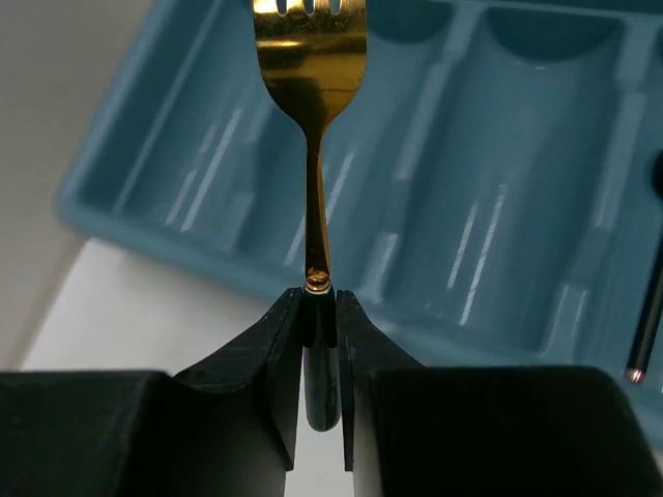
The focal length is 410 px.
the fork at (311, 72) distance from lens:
9.0 cm
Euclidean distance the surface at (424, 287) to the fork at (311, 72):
23.0 cm
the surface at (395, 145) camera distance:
34.0 cm
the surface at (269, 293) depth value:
24.9 cm
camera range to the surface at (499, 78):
33.2 cm
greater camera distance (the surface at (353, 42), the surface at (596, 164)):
the surface at (596, 164)
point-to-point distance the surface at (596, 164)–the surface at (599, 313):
9.9 cm
